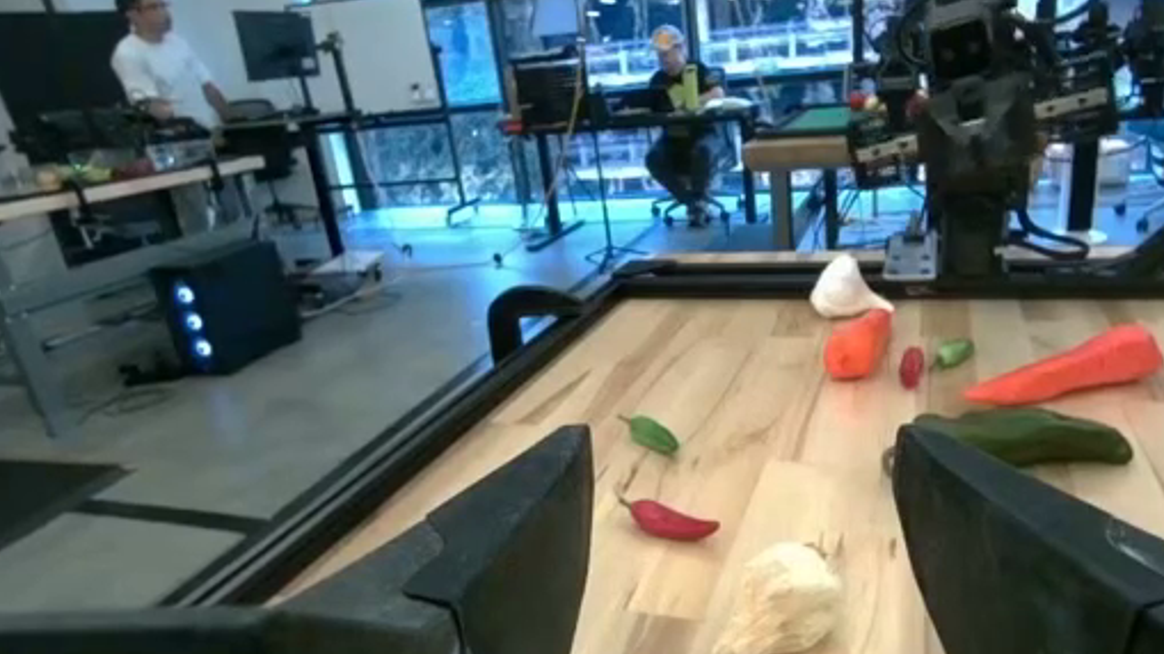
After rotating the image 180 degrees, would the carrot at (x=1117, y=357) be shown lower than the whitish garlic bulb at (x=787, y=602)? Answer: yes
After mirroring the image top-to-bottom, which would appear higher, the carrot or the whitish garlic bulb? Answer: the whitish garlic bulb
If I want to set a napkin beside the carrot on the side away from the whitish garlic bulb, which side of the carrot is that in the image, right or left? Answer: right
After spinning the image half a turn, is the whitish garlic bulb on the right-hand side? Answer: no
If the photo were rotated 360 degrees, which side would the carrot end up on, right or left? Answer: right
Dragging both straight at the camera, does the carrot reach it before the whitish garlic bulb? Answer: no
